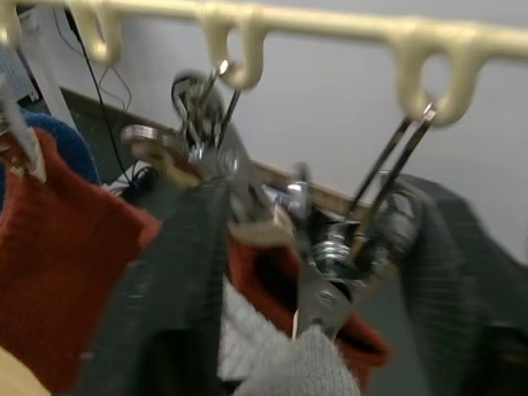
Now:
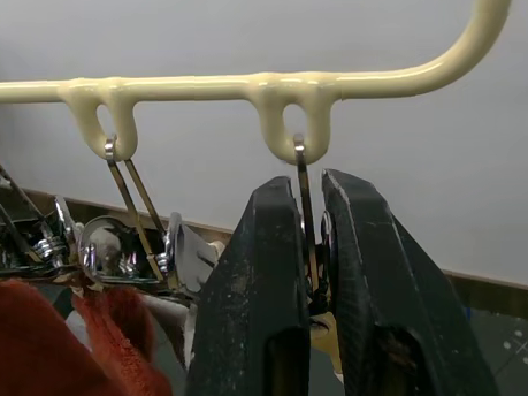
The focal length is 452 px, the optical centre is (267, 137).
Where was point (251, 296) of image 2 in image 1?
on the gripper
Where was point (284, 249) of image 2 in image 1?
on the gripper
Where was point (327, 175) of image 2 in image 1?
on the gripper
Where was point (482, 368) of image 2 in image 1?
on the gripper
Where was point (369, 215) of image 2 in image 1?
on the gripper
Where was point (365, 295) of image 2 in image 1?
on the gripper
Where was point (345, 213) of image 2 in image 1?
on the gripper
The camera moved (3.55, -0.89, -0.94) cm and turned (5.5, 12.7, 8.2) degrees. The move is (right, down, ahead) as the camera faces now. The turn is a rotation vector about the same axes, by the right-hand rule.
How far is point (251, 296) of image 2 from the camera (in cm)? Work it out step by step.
Same point in image 1: it moves with the camera, so can't triangulate
Estimated depth ≈ 6.2 cm
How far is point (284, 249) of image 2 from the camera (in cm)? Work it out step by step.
Same point in image 1: it moves with the camera, so can't triangulate
Estimated depth ≈ 7.0 cm
